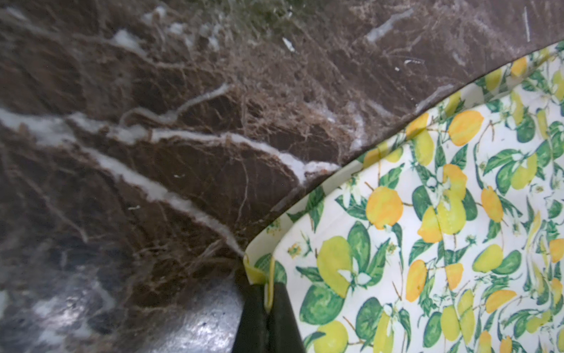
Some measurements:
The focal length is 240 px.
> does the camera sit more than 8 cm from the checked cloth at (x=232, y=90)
Not visible.
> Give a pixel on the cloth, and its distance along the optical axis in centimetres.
(x=445, y=226), 17 cm
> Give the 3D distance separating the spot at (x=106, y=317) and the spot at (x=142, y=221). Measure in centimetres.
About 4 cm.
